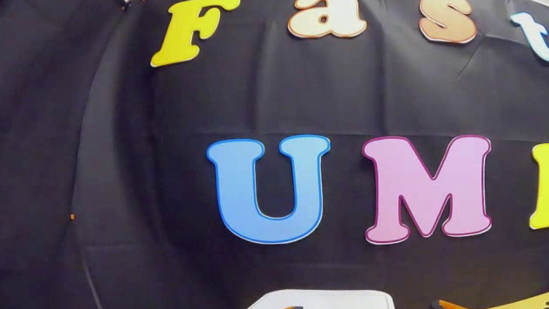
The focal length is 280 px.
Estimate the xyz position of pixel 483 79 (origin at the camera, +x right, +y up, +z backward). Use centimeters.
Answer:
(56.1, 26.0, -58.7)

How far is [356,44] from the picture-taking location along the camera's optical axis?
0.693m

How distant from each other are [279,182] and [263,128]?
6.57 inches

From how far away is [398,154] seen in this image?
0.633 meters

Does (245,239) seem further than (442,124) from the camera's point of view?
Yes

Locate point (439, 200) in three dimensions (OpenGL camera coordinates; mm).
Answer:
(409, -133, -596)

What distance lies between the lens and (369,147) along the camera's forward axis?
2.146 feet

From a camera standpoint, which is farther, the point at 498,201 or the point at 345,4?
the point at 345,4

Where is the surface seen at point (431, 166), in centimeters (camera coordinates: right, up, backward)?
(39.0, -3.0, -61.1)

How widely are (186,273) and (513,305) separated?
103.7 centimetres

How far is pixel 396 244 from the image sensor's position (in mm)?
621

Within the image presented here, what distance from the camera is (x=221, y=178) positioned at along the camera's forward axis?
2.431ft

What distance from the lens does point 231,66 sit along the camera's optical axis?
77.6cm

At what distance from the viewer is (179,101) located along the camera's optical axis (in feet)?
2.652

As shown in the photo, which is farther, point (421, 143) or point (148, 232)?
point (148, 232)

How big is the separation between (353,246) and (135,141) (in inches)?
30.03

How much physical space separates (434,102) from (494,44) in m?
0.331

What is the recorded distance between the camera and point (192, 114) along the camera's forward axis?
790 mm

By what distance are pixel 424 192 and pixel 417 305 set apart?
38.4 cm

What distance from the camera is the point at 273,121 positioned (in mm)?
726

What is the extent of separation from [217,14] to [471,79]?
0.830 m
